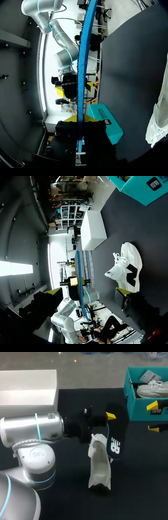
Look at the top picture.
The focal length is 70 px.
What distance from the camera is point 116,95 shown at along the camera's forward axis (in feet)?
1.658

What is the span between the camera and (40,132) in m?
2.709

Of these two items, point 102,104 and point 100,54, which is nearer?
point 102,104

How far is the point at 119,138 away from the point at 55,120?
140.04 inches

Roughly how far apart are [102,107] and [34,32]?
3.744 m

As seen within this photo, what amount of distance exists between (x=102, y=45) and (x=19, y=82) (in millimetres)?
3136

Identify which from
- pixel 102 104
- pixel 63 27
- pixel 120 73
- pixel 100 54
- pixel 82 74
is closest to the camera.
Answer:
pixel 82 74

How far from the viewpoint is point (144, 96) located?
0.247 meters

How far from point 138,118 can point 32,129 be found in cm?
396.9

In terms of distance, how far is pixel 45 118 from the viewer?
10.192ft

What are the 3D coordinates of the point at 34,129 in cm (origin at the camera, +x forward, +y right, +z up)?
(250.3, -238.8, -223.3)

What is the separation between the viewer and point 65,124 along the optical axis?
0.077 meters

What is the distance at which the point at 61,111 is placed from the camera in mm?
3451

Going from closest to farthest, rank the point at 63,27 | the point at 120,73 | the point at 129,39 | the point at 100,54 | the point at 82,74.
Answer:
the point at 82,74
the point at 129,39
the point at 120,73
the point at 100,54
the point at 63,27

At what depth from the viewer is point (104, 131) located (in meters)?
0.070

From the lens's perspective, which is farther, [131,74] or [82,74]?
[131,74]

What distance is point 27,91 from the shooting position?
8.694 ft

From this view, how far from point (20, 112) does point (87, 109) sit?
10.039 feet

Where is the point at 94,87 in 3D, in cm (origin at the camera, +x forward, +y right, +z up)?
(252.1, 36.6, -10.1)

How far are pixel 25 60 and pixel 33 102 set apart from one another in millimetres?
1979

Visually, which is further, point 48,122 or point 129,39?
point 48,122

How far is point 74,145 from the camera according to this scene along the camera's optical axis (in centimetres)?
5.3

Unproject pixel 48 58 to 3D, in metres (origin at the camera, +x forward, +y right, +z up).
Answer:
(2.823, -1.513, 1.098)
